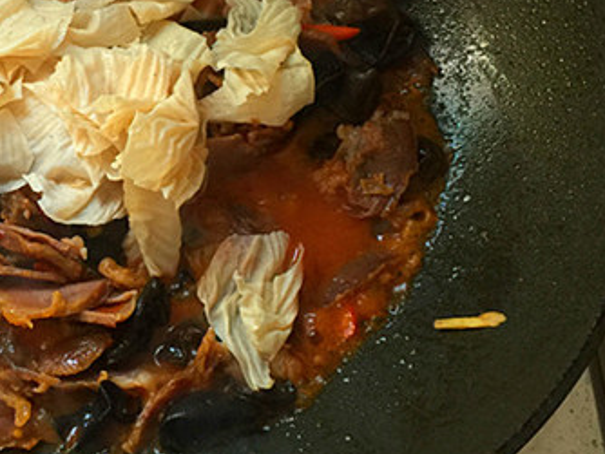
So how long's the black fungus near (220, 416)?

About 4.4 cm

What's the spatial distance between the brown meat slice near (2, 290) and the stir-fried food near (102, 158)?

About 5.4 cm

